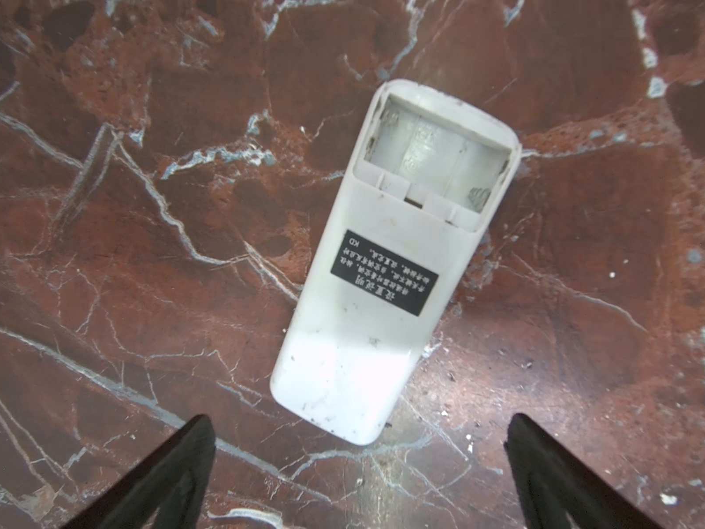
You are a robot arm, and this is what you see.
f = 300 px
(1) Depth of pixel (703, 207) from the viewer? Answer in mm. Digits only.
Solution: 103
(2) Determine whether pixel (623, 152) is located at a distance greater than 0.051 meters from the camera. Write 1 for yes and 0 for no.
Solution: 1
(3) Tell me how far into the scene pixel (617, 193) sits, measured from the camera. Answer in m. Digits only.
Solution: 0.107
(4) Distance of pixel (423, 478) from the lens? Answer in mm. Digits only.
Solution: 146
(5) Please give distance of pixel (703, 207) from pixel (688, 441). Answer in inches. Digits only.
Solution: 3.6
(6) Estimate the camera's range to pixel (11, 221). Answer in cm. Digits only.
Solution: 15.9
